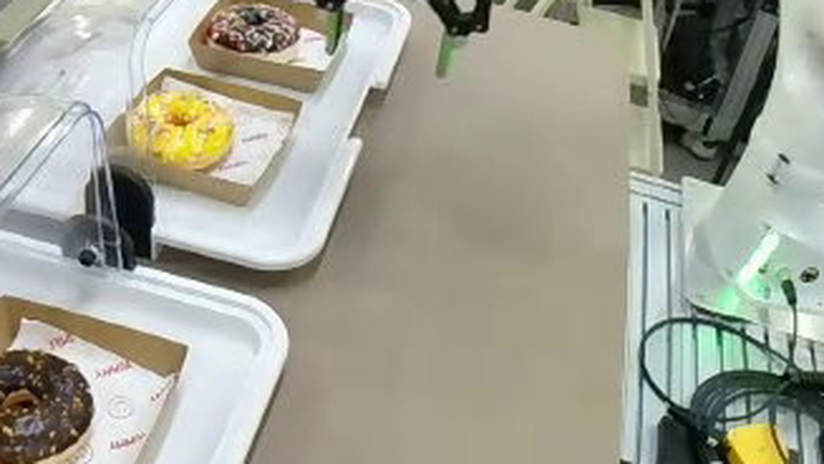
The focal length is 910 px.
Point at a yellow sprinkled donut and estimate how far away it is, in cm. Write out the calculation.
Pixel: (177, 129)
Edge pixels: (129, 131), (233, 131)
Size in pixels = 233 - 129 = 104 px
Actual size ≈ 8.9 cm
Depth = focal length × actual size / size in pixels = 910 × 8.9 / 104 = 77.9 cm
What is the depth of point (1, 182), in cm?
45.9
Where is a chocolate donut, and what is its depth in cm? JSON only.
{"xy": [21, 407], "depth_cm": 55.6}
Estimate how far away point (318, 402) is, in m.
0.626
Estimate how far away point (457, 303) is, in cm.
70.8
